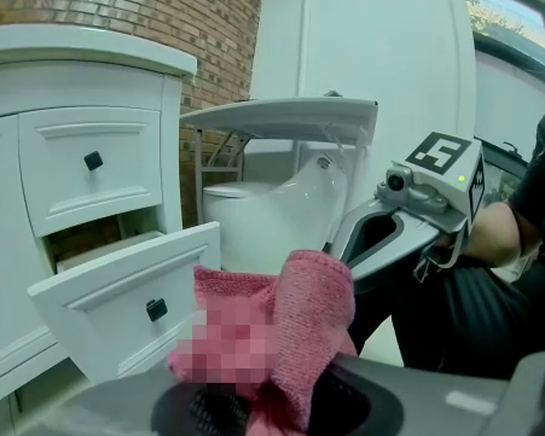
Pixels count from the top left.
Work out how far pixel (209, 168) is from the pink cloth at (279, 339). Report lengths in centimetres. 103.7
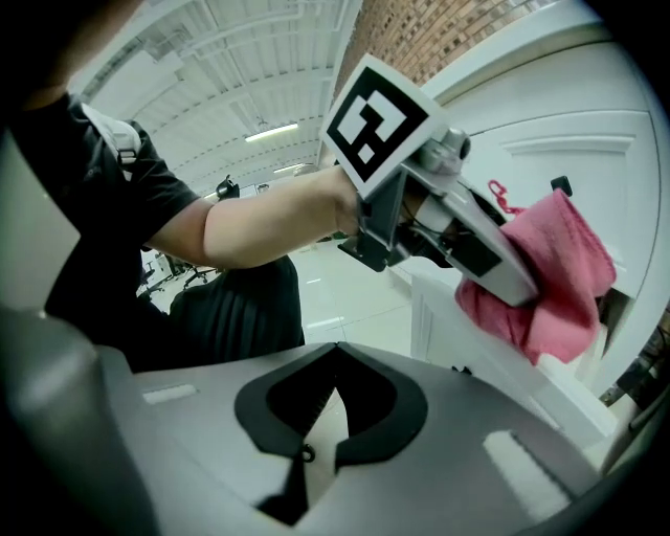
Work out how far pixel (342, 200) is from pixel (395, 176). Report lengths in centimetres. 5.3
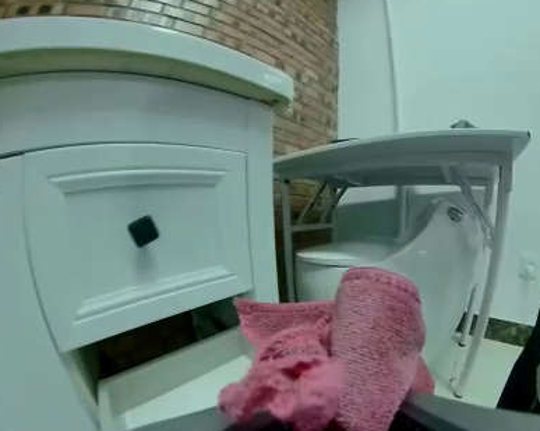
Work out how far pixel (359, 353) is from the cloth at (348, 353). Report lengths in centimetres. 0.4
